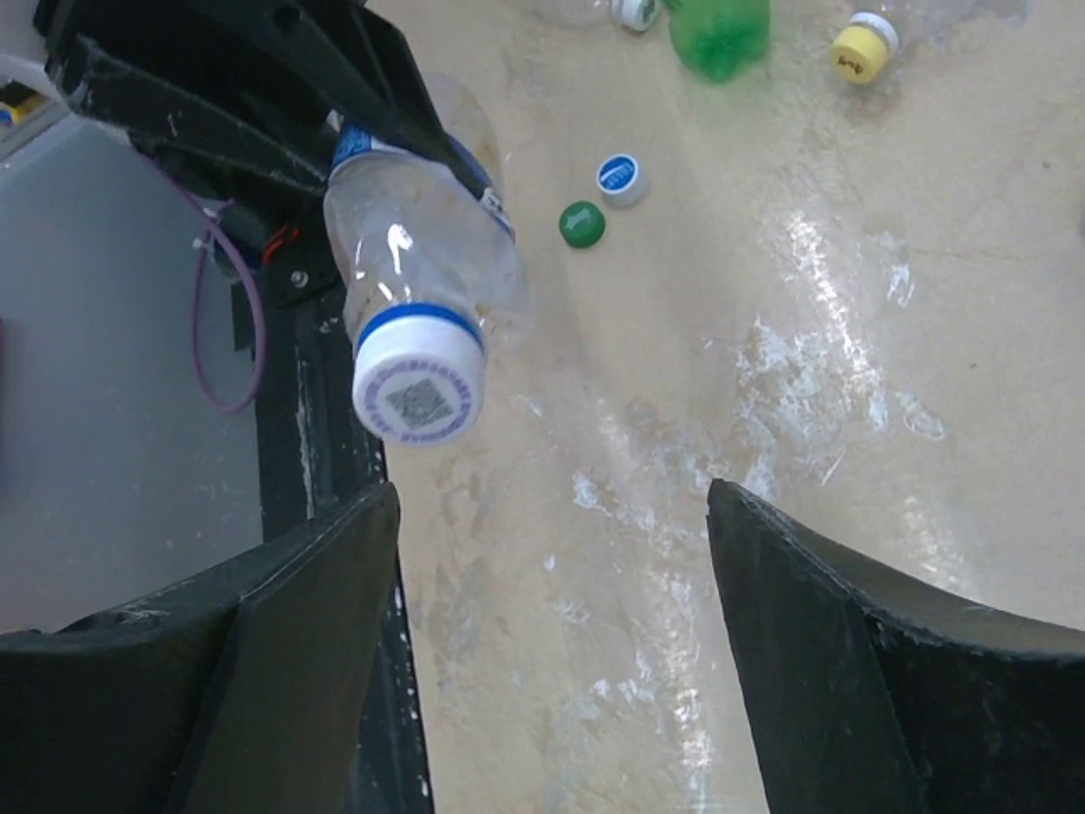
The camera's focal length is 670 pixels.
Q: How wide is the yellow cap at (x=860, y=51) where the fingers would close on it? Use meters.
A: It's about 0.029 m across.
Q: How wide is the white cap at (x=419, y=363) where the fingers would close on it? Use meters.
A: It's about 0.028 m across.
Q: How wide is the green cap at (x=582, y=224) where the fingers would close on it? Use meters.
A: It's about 0.030 m across.
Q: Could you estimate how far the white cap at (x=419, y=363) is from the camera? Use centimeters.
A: It's roughly 14.1 cm from the lens.
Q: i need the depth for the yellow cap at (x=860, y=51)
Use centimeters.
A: Roughly 35.1 cm.
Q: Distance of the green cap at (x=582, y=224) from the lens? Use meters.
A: 0.433 m from the camera.
